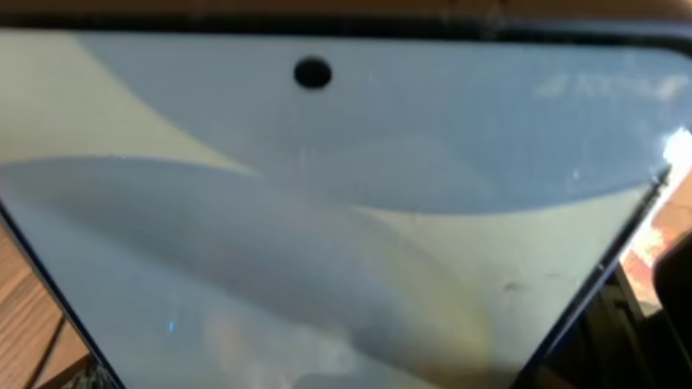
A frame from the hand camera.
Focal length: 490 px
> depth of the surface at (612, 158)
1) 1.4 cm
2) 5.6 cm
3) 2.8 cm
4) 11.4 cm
2
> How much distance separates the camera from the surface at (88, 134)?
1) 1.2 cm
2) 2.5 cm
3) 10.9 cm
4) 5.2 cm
4
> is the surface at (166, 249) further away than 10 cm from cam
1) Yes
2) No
2
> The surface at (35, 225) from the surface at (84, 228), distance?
0.6 cm
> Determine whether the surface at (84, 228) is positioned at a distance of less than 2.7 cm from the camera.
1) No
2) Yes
1
